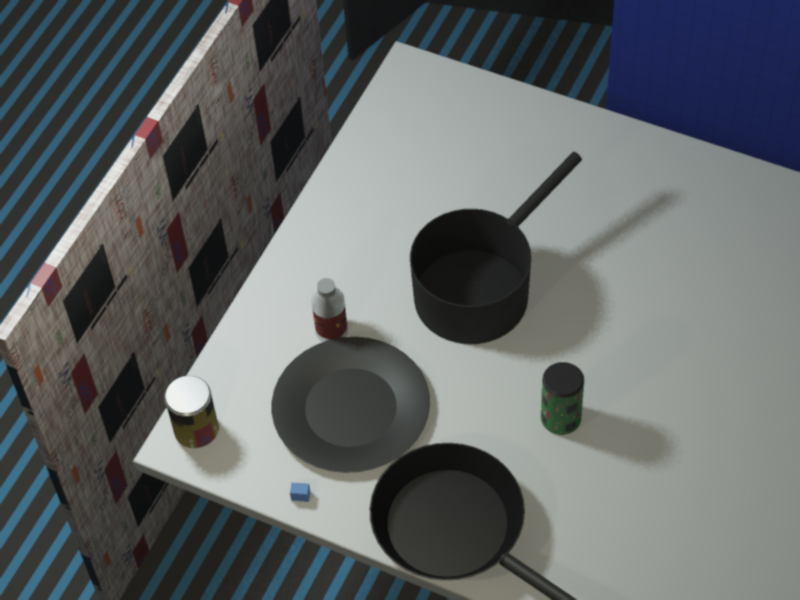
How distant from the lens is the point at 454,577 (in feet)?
9.200

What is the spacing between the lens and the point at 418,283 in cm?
301.2

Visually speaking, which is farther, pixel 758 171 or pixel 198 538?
pixel 198 538

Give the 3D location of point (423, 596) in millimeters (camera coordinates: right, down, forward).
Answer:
(45, 574, 3588)

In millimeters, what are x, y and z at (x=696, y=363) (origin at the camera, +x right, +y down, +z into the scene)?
(486, 104, 3040)

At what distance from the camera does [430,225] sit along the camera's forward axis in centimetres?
308.7

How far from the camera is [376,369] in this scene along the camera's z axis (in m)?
3.050

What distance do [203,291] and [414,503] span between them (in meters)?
0.763

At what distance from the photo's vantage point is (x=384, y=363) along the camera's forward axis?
3.051 meters

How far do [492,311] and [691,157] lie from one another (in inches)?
21.08

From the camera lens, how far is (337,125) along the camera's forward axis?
4272 mm

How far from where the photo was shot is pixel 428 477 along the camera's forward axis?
9.624ft

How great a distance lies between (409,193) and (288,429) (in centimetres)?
52.3

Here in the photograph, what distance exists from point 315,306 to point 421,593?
821 mm

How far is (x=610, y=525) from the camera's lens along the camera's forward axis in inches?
113.28

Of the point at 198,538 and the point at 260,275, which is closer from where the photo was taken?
the point at 260,275

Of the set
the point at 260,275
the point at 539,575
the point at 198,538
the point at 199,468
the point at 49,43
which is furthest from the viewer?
the point at 49,43
